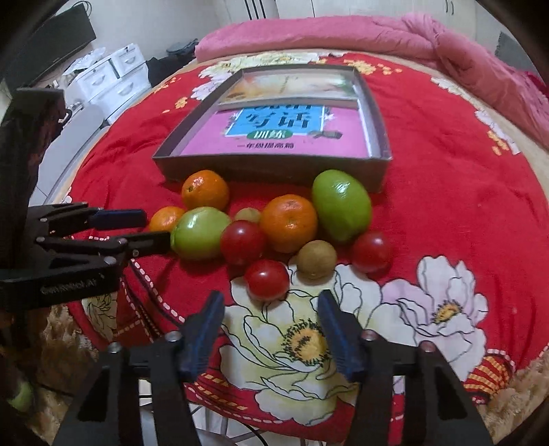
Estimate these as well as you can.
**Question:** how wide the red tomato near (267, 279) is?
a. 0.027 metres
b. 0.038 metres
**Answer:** a. 0.027 metres

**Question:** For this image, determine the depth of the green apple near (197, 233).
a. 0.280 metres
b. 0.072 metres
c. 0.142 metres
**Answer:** c. 0.142 metres

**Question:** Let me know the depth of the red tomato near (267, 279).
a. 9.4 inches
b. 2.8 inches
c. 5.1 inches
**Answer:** c. 5.1 inches

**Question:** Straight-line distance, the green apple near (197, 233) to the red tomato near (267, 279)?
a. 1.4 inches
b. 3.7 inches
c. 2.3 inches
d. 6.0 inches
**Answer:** c. 2.3 inches

